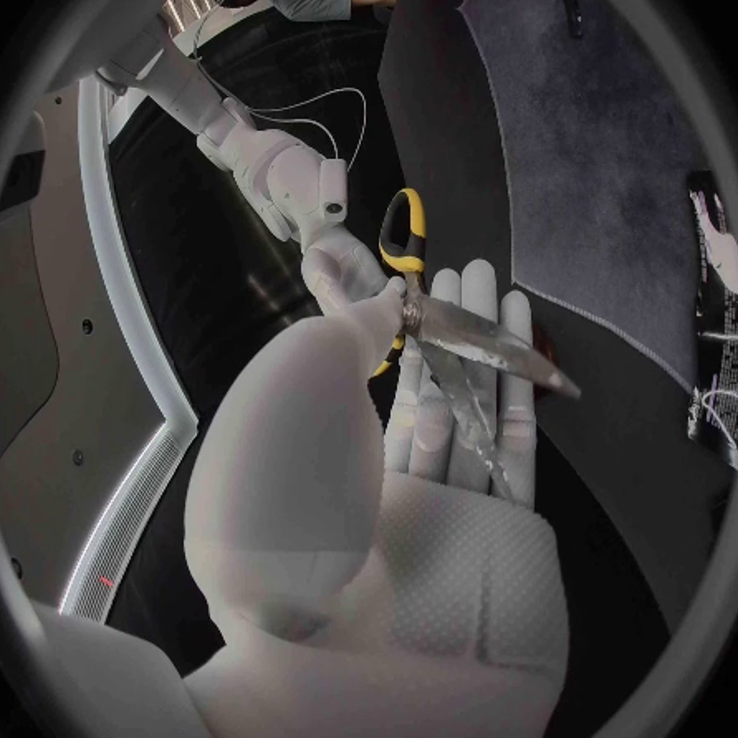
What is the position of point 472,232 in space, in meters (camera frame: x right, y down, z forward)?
(0.175, -0.183, 0.327)

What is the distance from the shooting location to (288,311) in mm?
1324

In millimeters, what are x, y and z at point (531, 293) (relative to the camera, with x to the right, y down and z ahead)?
(204, -74, 230)

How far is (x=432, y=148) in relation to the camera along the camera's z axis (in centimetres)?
34.2

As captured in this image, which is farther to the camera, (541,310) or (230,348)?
(230,348)

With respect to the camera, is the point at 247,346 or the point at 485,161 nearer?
the point at 485,161

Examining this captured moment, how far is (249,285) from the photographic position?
3.973ft

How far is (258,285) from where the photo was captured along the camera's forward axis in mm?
1225

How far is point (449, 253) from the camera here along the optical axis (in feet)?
1.474

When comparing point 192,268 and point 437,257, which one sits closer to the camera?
point 437,257

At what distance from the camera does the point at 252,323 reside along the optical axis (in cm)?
130.2

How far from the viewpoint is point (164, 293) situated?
42.21 inches

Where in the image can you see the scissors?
(479, 340)

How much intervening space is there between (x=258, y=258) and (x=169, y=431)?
109.9cm

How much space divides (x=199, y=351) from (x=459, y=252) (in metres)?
1.611

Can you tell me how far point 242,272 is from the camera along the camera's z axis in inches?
46.15

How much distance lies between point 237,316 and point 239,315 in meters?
0.014

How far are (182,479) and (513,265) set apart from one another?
5.414 feet
